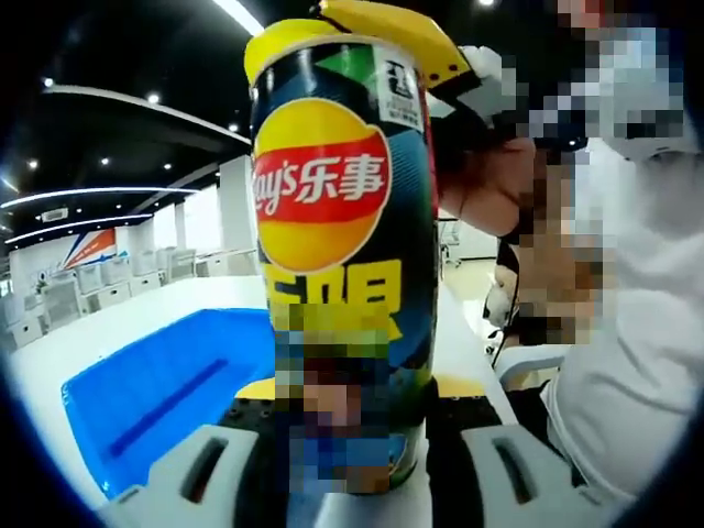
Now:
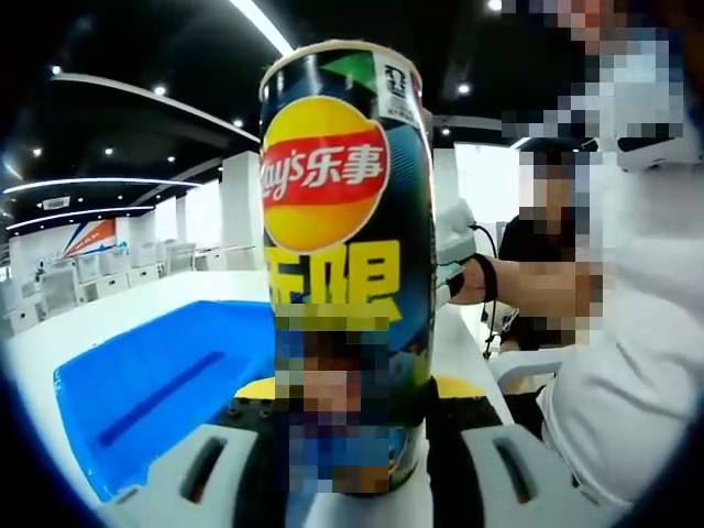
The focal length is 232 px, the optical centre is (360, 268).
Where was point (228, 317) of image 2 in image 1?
[230, 325]
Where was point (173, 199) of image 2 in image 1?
[171, 206]
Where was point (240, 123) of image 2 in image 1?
[235, 128]
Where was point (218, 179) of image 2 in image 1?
[216, 185]
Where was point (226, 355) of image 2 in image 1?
[229, 363]
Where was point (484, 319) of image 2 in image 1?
[486, 316]
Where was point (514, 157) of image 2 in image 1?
hidden
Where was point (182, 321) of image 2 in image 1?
[185, 331]
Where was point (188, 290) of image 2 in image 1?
[191, 299]
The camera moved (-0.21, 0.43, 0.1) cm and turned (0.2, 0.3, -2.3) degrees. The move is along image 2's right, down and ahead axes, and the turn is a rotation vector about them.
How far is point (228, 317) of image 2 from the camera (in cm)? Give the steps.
Match in image 1: (230, 325)
Lens distortion: too large to triangulate
Estimated depth: about 23.2 cm
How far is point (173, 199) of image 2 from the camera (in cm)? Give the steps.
Match in image 1: (171, 206)
Lens distortion: too large to triangulate
Estimated depth: about 453.1 cm
